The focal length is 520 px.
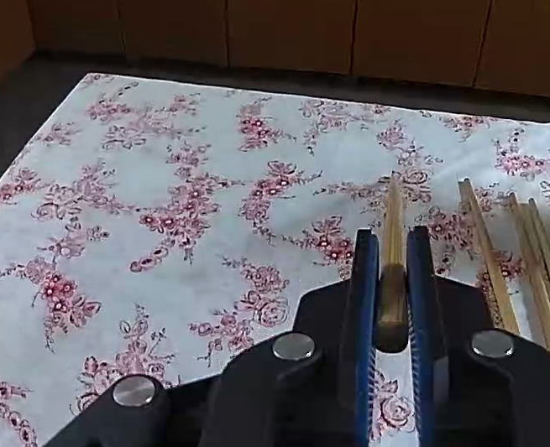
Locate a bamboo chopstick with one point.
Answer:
[392, 232]

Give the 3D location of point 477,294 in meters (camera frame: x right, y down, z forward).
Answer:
(0.038, 0.015, 0.095)

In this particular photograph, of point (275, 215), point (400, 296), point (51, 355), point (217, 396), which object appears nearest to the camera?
point (217, 396)

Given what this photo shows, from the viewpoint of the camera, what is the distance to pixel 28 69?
5.336 feet

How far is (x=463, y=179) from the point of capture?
0.33 m

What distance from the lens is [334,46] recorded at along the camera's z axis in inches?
55.62

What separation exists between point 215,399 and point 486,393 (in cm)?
4.1

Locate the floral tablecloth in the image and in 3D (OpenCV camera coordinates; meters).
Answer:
[192, 207], at (-0.052, -0.009, 0.326)

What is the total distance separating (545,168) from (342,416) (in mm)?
327

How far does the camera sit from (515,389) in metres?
0.07

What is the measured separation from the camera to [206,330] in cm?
26.4

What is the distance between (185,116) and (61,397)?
9.24 inches

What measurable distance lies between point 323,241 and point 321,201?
0.03m

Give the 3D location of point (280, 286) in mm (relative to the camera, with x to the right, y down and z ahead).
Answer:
(2, 34, 284)

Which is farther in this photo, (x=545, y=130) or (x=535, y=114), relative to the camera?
(x=535, y=114)

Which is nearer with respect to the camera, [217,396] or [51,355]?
[217,396]

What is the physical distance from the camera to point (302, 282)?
28.6 centimetres

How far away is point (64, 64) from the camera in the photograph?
164.4 cm

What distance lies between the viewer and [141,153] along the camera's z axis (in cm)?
36.1
